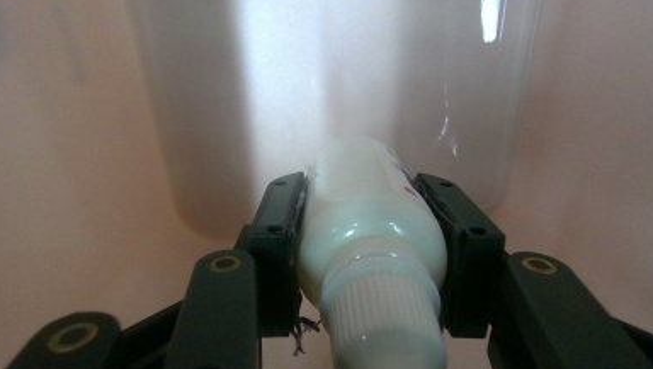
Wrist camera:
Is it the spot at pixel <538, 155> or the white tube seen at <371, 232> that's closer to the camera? white tube seen at <371, 232>
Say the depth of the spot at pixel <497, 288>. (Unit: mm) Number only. 74
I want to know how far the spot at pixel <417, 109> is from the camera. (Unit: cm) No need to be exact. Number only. 15
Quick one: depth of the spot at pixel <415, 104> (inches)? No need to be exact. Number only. 6
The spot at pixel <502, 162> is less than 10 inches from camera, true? Yes
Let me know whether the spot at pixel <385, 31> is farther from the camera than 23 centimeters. No
